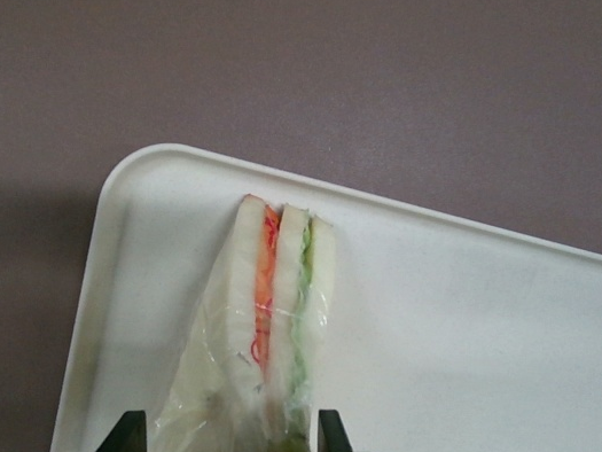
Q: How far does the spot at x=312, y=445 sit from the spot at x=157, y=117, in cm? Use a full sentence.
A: The actual distance between the spot at x=157, y=117 and the spot at x=312, y=445 is close to 17.2 centimetres.
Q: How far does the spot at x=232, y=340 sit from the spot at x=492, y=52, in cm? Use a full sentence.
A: The actual distance between the spot at x=492, y=52 and the spot at x=232, y=340 is close to 20.0 centimetres.
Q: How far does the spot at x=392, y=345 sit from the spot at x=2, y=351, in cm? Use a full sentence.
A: The actual distance between the spot at x=2, y=351 and the spot at x=392, y=345 is close to 20.3 centimetres.
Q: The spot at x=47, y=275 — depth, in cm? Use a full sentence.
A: From the viewpoint of this photo, the spot at x=47, y=275 is 21.7 centimetres away.
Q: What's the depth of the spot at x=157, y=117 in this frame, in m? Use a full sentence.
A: The spot at x=157, y=117 is at a depth of 0.219 metres.
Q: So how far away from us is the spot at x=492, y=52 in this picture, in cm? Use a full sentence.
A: The spot at x=492, y=52 appears at a camera distance of 24.1 centimetres.
